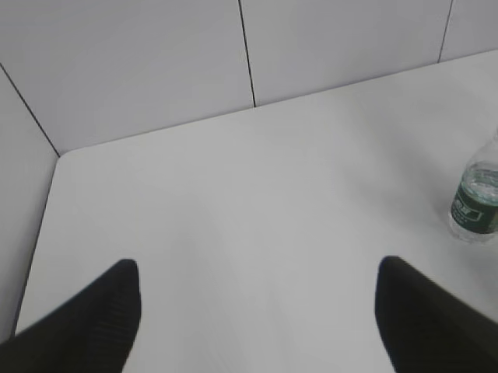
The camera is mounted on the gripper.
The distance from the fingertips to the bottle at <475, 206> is forty-two centimetres.
